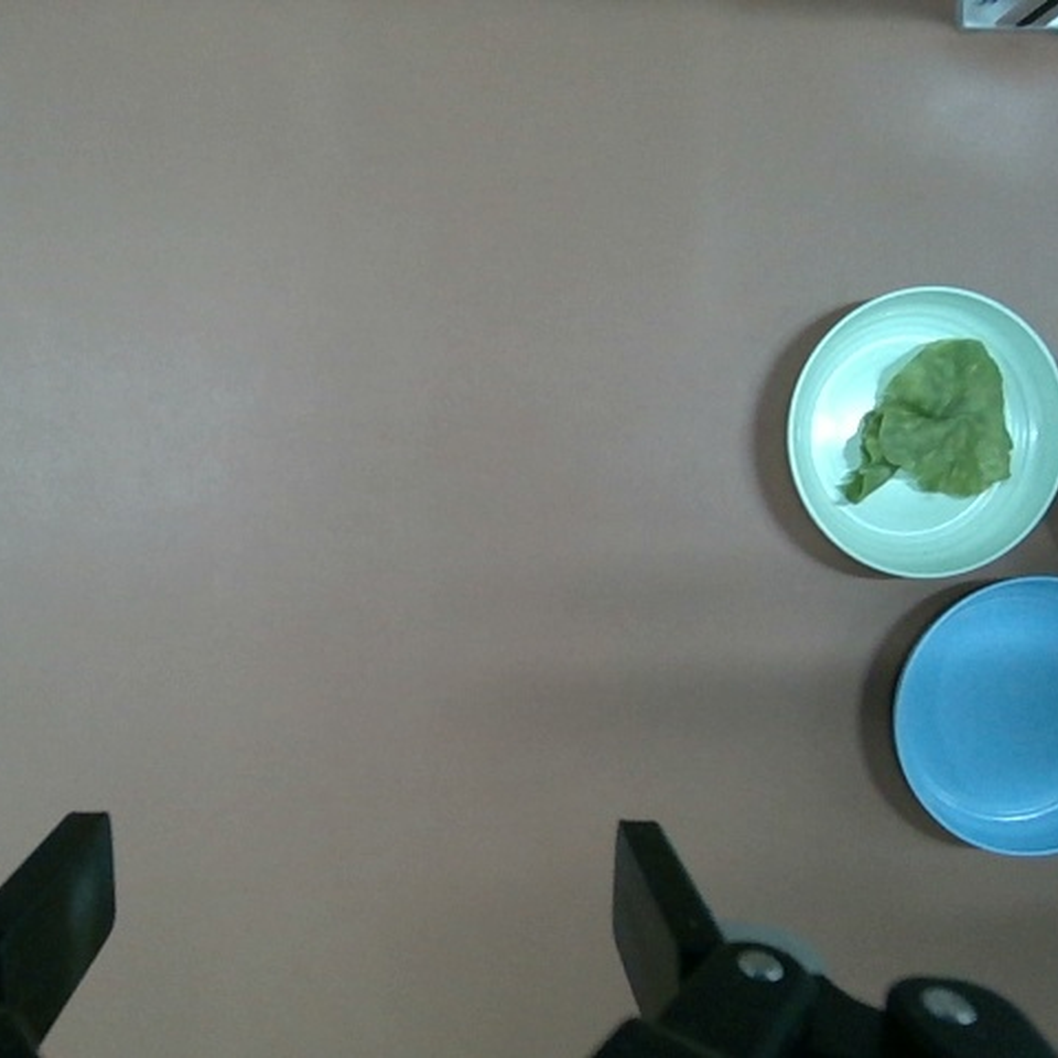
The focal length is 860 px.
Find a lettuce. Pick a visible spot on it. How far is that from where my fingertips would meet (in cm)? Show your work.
Where the fingertips would meet: at (365, 861), depth ≈ 16.4 cm
Lettuce: at (933, 430), depth ≈ 58.5 cm
Ahead = object depth - fingertip depth = 58.5 - 16.4 = 42.1 cm
Right of the fingertips ≈ 36.5 cm
Down from the fingertips ≈ -13.7 cm
Total distance = √(ahead² + right² + down²) = √(42.1² + 36.5² + (-13.7)²) = 57.4 cm
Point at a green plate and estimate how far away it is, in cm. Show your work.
Location: (904, 530)
Edges: (929, 287), (929, 576)
Apparent size = 576 - 287 = 289 px
Physical size ≈ 19.8 cm
Distance from the camera = focal length × physical size / apparent size = 860 × 19.8 / 289 = 58.9 cm
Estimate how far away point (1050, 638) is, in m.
0.605
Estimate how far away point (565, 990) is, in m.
0.611
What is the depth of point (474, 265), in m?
0.587
